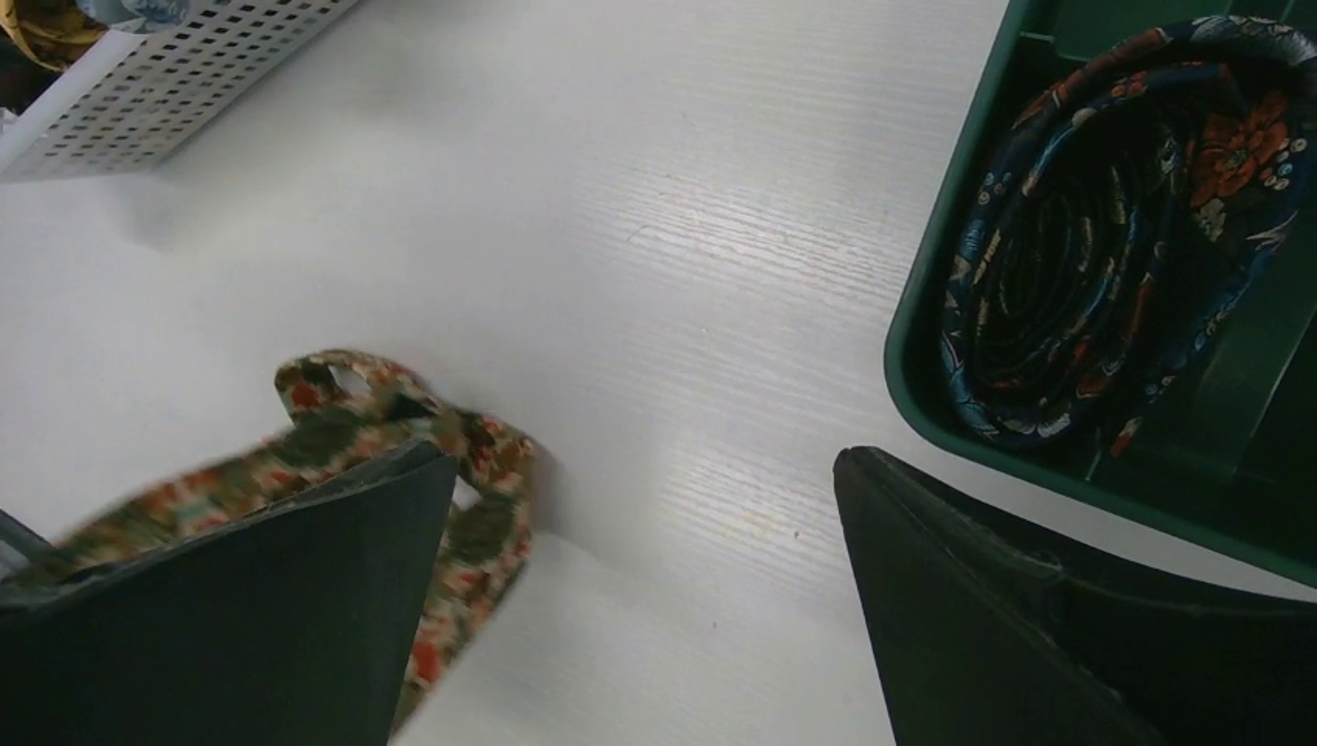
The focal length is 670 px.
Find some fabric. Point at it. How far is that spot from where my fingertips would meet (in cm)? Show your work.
Where the fingertips would meet: pixel (642, 452), depth ≈ 14.9 cm
Fabric: pixel (1145, 182), depth ≈ 19.2 cm
Ahead = object depth - fingertip depth = 19.2 - 14.9 = 4.3 cm
Right of the fingertips ≈ 14.5 cm
Down from the fingertips ≈ -7.3 cm
Straight-line distance = sqrt(ahead^2 + right^2 + down^2) = sqrt(4.3^2 + 14.5^2 + (-7.3)^2) = 16.8 cm
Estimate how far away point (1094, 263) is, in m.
0.208
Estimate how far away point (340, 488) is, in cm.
10.7
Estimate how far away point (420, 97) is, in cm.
36.2
